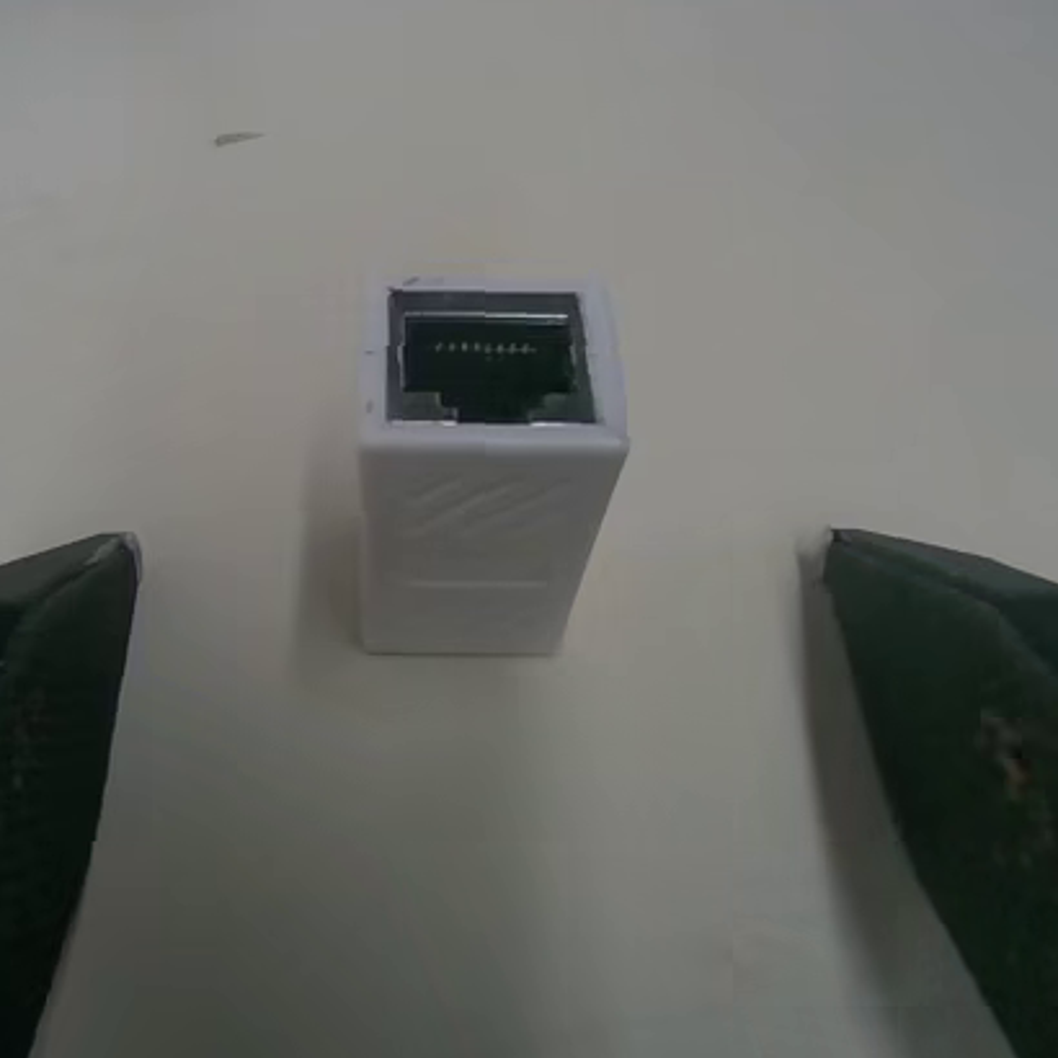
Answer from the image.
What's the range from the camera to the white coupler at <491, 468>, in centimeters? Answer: 8
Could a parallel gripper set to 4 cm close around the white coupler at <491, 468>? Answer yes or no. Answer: yes
